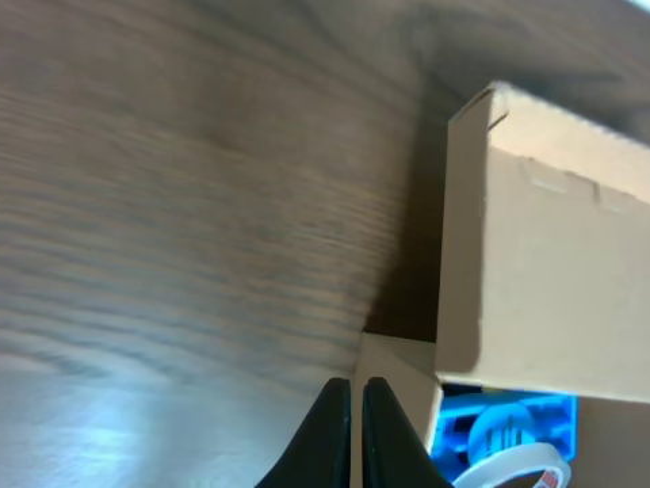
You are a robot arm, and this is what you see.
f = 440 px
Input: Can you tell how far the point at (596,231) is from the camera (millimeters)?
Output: I'd say 254 millimeters.
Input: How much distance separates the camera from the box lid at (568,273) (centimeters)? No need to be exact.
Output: Around 24 centimeters.
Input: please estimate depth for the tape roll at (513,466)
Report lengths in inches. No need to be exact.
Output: 10 inches, roughly.
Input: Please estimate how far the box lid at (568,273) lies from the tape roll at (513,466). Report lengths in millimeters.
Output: 121 millimeters
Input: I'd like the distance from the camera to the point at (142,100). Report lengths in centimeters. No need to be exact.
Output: About 25 centimeters from the camera.
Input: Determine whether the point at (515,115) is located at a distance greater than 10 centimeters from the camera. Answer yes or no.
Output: Yes.
